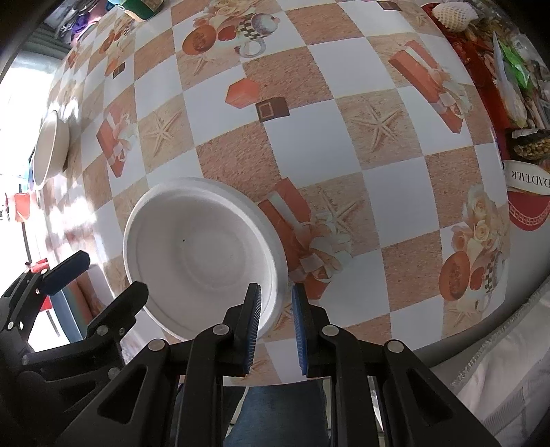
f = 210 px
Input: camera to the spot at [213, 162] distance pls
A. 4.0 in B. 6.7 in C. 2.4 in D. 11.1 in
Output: B.
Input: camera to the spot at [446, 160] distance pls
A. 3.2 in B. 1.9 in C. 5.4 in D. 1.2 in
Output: C.
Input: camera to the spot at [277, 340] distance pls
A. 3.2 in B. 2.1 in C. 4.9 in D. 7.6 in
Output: D.
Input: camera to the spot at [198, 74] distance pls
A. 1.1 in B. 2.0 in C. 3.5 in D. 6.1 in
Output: D.
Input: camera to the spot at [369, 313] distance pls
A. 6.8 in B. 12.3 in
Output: A.
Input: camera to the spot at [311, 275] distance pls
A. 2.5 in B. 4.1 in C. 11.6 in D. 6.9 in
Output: D.
